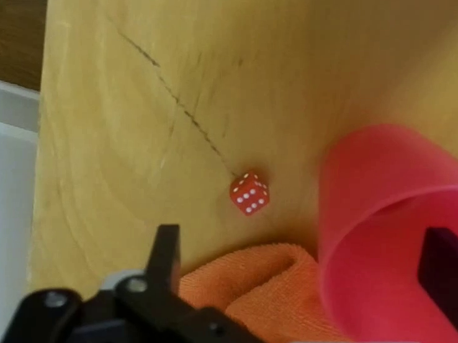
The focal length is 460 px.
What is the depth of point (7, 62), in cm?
105.0
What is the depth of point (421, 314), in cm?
18.6
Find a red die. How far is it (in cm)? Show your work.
Location: (249, 194)
Edge pixels: (238, 176), (260, 209)
Size in pixels = sqrt((260 - 238)^2 + (209 - 176)^2) = 40 px
True size: about 2.0 cm
Depth = focal length * true size / size in pixels = 460 * 2.0 / 40 = 23.0 cm
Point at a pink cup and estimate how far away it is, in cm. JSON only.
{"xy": [384, 162], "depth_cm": 17.4}
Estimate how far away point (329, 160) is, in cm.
22.3
